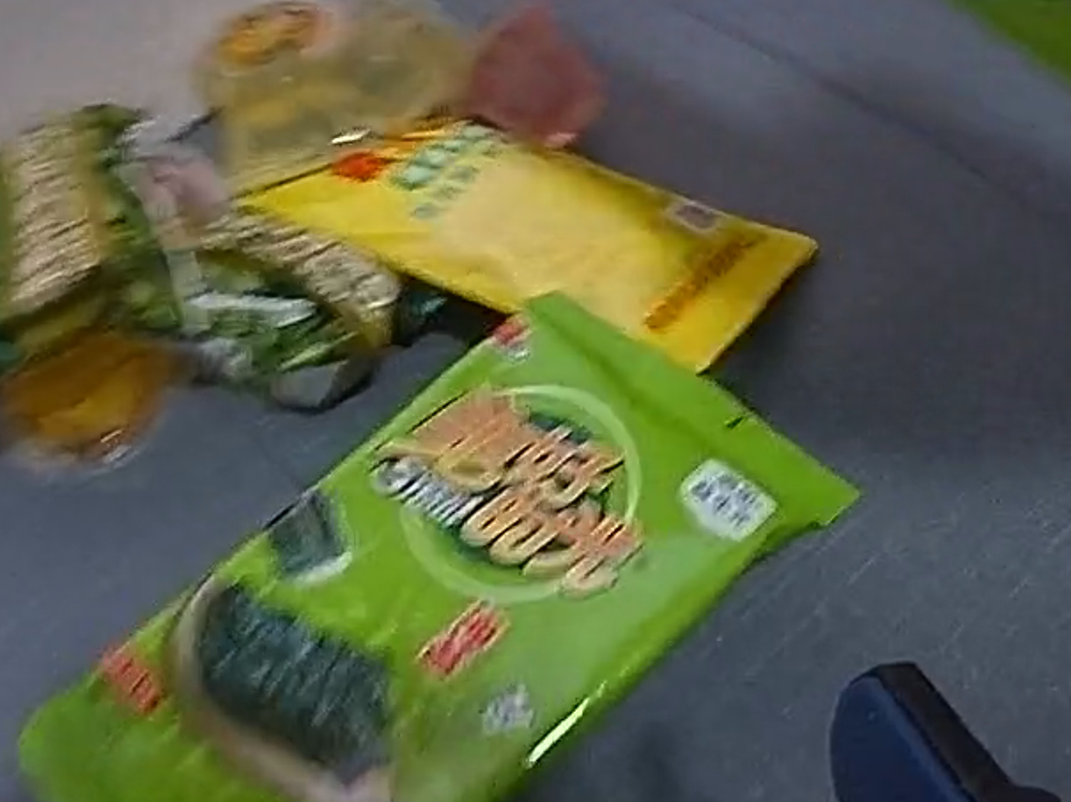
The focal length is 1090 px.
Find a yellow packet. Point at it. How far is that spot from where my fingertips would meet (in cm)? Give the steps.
Where the fingertips would meet: at (391, 641), depth ≈ 13.1 cm
Yellow packet: at (496, 223), depth ≈ 26.0 cm
Ahead = object depth - fingertip depth = 26.0 - 13.1 = 12.9 cm
Right of the fingertips ≈ 2.5 cm
Down from the fingertips ≈ -6.7 cm
Straight-line distance = √(ahead² + right² + down²) = √(12.9² + 2.5² + (-6.7)²) = 14.7 cm
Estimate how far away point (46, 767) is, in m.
0.192
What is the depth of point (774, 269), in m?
0.255
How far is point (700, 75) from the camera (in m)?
0.335
